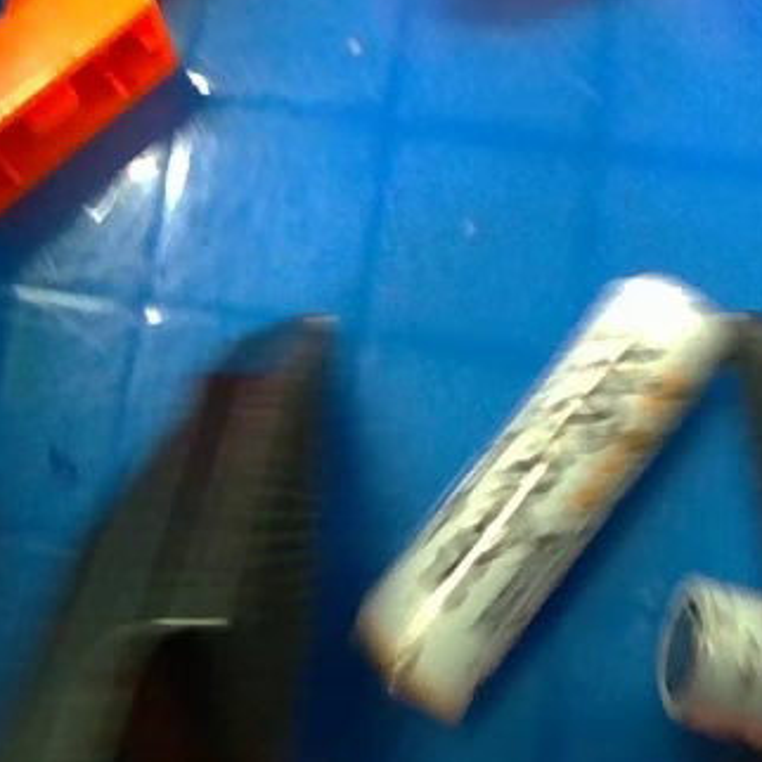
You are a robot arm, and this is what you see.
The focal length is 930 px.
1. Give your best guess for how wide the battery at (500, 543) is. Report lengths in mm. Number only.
14
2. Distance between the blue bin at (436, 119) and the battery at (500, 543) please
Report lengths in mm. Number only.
53
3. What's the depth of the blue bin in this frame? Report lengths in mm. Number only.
117
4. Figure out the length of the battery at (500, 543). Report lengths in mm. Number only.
54
